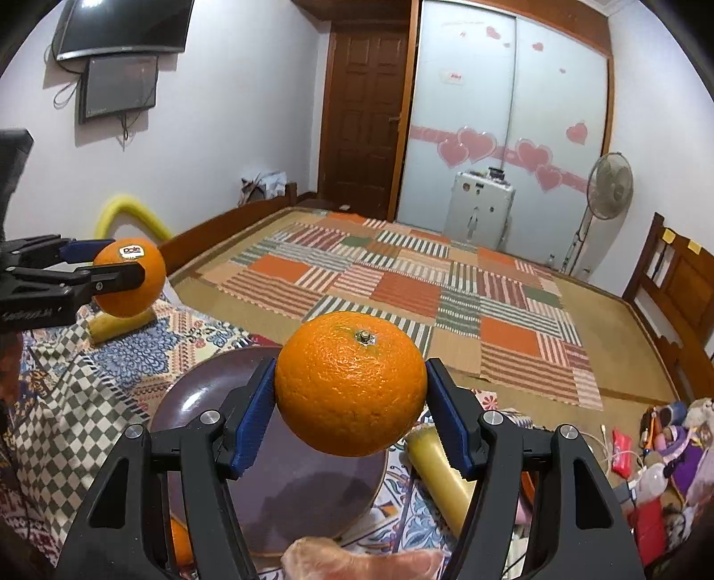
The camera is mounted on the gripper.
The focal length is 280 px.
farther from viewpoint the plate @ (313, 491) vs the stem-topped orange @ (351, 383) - the plate
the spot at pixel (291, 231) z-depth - 3.5 feet
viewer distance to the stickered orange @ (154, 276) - 0.5 feet
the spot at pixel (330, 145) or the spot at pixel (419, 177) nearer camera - the spot at pixel (419, 177)
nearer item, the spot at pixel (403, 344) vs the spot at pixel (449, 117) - the spot at pixel (403, 344)
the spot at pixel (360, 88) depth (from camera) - 6.8 feet
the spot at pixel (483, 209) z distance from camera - 4.7 feet
